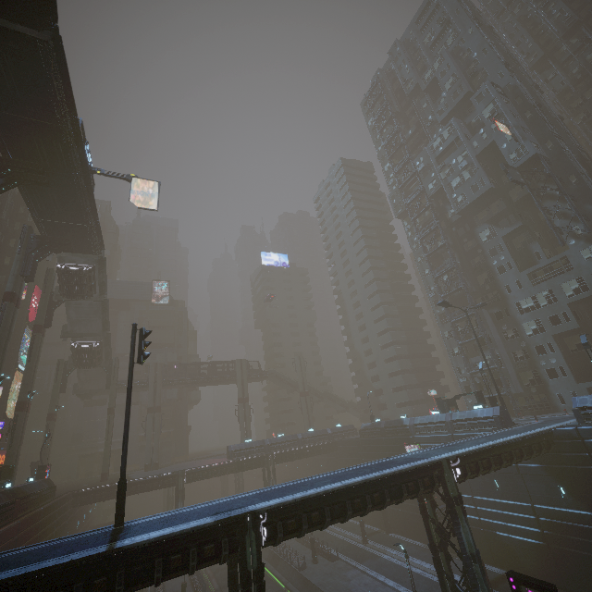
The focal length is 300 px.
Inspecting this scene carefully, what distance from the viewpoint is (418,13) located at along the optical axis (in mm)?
59750

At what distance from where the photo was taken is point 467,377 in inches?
1850

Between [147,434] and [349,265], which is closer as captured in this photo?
[147,434]

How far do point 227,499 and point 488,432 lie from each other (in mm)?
27038

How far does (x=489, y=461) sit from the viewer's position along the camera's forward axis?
21297 millimetres

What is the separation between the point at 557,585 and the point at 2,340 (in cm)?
5287

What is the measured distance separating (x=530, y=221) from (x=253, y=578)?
2033 inches

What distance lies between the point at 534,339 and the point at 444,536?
31.0 meters

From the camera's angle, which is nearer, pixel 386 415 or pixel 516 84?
pixel 516 84

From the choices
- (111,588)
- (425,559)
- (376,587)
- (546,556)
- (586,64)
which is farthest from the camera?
(586,64)

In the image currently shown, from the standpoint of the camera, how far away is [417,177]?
58.7 metres

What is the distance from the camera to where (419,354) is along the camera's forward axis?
6525 cm

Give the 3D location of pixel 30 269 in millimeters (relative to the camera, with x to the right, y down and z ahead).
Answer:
(-27543, -2730, 30656)

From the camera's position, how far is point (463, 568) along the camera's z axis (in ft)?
59.2

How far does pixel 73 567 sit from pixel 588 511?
112ft

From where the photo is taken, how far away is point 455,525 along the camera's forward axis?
18594mm

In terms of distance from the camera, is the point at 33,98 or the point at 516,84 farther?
the point at 516,84

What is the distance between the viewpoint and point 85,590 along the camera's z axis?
35.8 ft

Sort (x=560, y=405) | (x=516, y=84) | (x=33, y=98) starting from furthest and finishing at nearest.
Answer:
(x=516, y=84) → (x=560, y=405) → (x=33, y=98)

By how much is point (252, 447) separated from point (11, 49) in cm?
4972

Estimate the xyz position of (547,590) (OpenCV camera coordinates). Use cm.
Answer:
(1269, 1488, 1495)

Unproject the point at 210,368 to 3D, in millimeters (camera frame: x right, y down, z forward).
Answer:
(-19403, 16467, 67125)

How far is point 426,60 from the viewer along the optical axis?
57.5 metres
